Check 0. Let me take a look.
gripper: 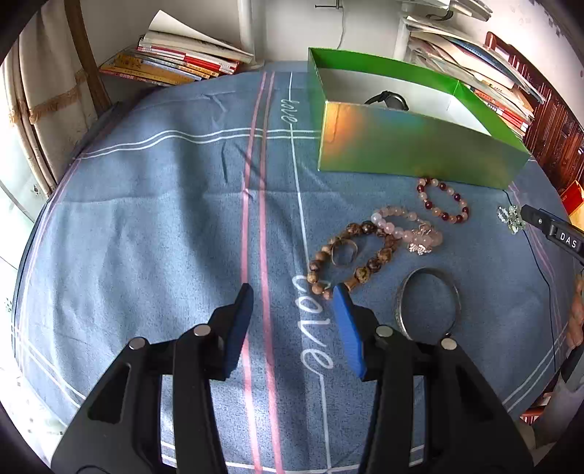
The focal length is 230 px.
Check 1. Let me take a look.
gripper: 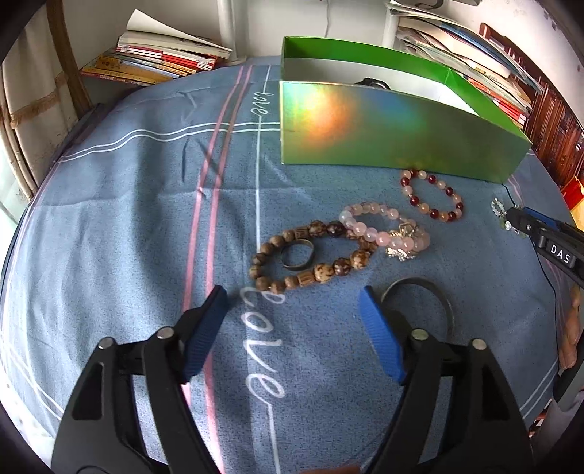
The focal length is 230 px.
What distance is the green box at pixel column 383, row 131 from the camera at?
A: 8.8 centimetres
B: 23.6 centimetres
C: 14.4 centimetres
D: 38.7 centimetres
C
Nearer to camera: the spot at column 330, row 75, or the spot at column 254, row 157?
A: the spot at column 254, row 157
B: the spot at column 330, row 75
A
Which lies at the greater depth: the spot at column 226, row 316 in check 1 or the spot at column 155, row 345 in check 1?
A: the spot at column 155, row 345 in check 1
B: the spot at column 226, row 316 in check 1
B
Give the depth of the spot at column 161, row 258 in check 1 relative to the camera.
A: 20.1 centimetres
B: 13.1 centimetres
B
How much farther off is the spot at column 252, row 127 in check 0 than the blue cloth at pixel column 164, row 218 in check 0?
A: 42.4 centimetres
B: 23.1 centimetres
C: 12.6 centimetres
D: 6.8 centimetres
D
